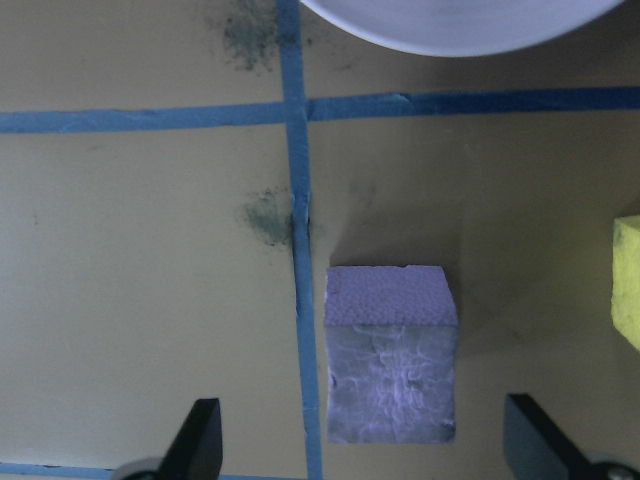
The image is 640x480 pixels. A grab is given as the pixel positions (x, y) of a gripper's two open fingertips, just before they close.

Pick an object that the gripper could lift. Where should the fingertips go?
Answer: [[309, 345], [468, 346]]

